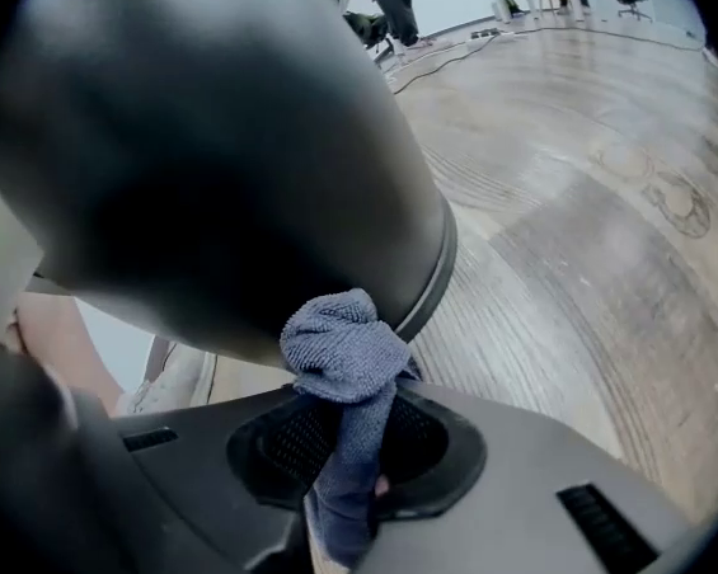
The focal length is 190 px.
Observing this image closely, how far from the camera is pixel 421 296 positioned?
10.8cm

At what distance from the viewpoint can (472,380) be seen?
0.276ft

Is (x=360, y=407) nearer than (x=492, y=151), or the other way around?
(x=360, y=407)

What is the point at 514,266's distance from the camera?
9.3 cm

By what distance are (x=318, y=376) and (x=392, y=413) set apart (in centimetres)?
3.8

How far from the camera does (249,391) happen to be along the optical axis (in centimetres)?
18.3

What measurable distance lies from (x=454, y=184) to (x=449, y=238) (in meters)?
0.069

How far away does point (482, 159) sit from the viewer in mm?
138

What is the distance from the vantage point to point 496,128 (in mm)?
142

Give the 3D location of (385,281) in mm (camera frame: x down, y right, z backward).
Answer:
(-3, 12, -88)

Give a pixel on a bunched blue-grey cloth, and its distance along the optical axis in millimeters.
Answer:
[343, 348], 77 millimeters

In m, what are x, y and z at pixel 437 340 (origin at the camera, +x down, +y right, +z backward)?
(0.031, 0.045, -0.103)

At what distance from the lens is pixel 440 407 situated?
6.7 centimetres

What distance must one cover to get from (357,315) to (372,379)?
2.8 centimetres

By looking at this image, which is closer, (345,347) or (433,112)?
(345,347)

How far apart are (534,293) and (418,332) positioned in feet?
0.225

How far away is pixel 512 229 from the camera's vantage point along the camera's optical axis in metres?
0.101

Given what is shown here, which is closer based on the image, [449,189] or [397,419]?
[397,419]
